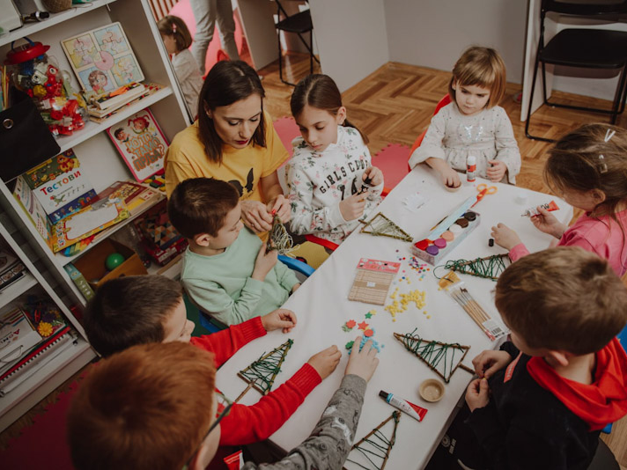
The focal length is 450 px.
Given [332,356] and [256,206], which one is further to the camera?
[256,206]

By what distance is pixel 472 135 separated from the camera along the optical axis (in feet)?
6.96

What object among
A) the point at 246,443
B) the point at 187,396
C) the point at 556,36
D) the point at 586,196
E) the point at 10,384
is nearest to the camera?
the point at 187,396

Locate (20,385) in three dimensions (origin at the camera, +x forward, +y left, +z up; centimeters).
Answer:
(216, 139, -72)

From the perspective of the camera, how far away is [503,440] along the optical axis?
41.6 inches

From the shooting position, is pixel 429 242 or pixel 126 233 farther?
pixel 126 233

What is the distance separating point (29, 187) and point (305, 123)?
1.36 m

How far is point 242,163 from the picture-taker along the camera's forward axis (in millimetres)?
2029

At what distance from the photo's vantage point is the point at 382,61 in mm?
4638

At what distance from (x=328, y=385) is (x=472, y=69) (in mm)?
1476

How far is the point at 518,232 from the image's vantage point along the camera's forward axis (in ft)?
5.13

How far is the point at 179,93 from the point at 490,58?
1.52 m

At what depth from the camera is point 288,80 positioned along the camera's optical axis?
4722 mm

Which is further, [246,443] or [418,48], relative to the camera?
[418,48]

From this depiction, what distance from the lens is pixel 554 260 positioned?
0.93 meters

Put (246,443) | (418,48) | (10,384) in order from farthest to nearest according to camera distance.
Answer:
(418,48)
(10,384)
(246,443)

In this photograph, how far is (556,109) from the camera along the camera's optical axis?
11.6ft

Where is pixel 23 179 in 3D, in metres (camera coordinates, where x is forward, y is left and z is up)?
(2.08, 1.33, 0.25)

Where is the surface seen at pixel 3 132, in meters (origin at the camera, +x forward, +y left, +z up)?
(1.74, 1.18, 0.39)

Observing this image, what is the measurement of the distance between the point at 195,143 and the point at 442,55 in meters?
3.22

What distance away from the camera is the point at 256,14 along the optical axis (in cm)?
487

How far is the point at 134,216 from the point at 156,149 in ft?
1.54

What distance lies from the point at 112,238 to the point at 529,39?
307 centimetres
